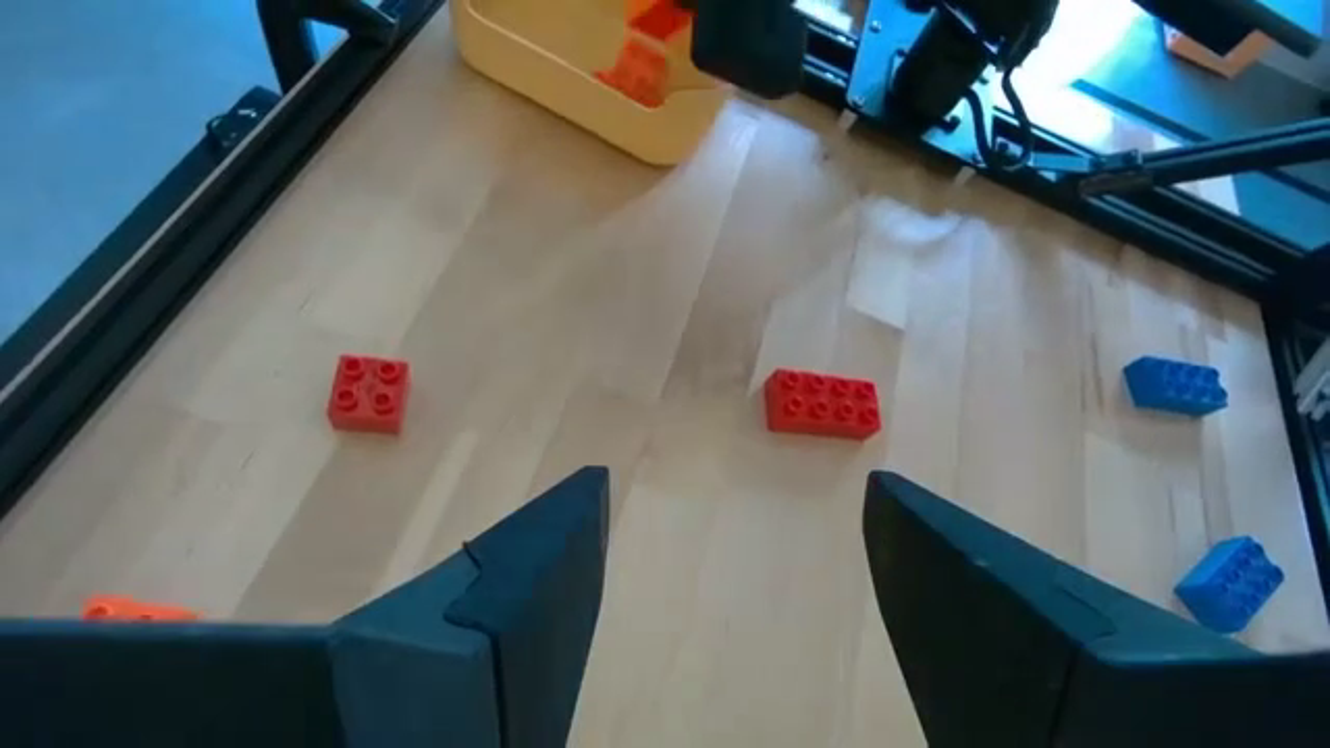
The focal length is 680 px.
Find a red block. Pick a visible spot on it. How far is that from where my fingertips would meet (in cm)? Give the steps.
Where the fingertips would meet: at (733, 498), depth ≈ 11.0 cm
Red block: at (819, 404), depth ≈ 39.1 cm
Forward = object depth − fingertip depth = 39.1 − 11.0 = 28.1 cm
Right of the fingertips ≈ 7.6 cm
Down from the fingertips ≈ -0.5 cm
Total distance = √(forward² + right² + down²) = √(28.1² + 7.6² + (-0.5)²) = 29.1 cm
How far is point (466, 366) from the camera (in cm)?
36.3
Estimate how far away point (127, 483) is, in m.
0.295
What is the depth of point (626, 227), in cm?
43.6
